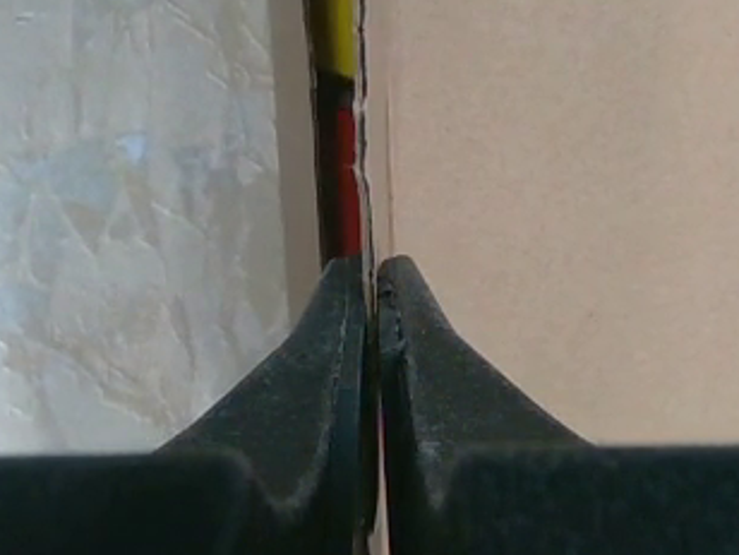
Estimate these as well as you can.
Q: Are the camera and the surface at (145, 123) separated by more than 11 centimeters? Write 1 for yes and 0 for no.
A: 1
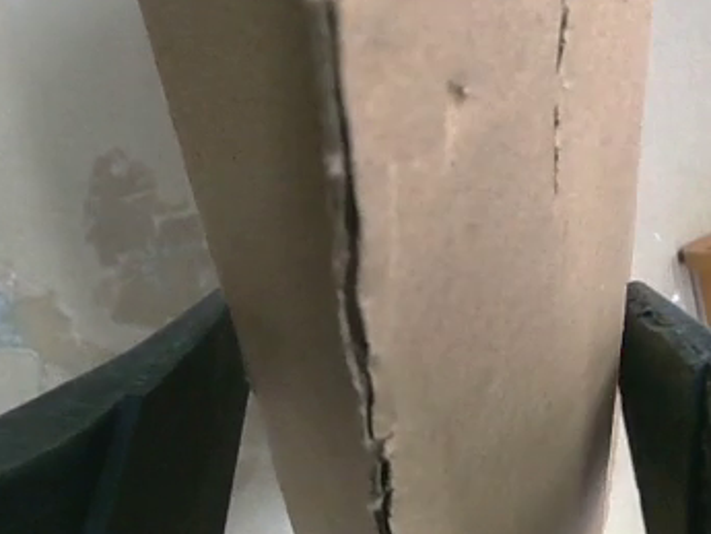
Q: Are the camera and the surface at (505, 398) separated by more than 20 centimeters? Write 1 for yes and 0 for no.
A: 0
